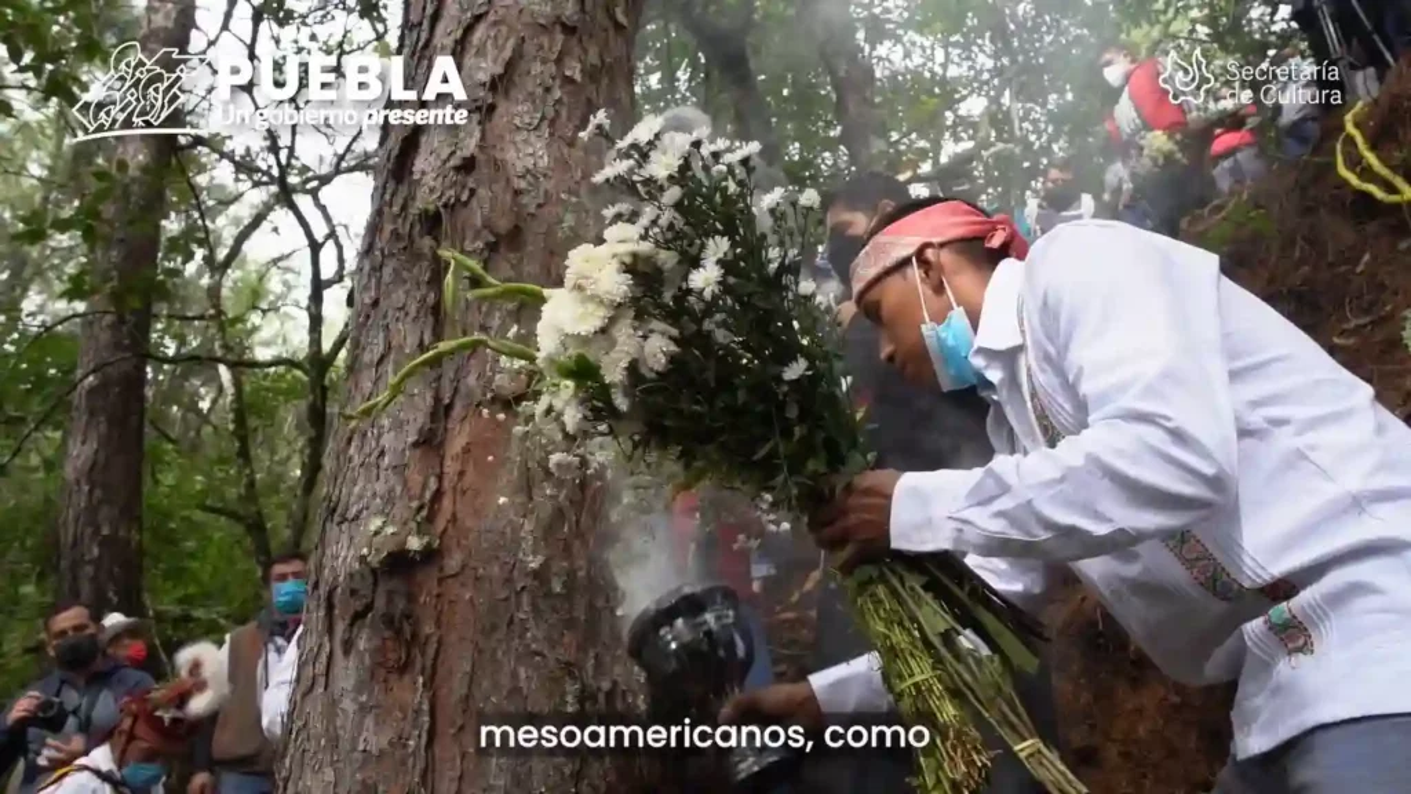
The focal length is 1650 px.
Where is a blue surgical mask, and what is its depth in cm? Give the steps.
Position in the image: (948, 341)
Edge pixels: (914, 259), (962, 388)
Size in pixels = √((962 − 914)² + (388 − 259)²) = 138 px
True size ≈ 16.7 cm
Depth = focal length × true size ÷ size in pixels = 1650 × 16.7 ÷ 138 = 199.7 cm
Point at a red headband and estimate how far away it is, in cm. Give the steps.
Position in the image: (932, 233)
Edge pixels: (853, 261), (1012, 221)
Size in pixels = √((1012 − 853)² + (261 − 221)²) = 164 px
True size ≈ 20.2 cm
Depth = focal length × true size ÷ size in pixels = 1650 × 20.2 ÷ 164 = 203.2 cm
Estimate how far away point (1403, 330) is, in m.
2.738
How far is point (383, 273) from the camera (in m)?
2.358
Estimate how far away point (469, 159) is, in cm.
236.0
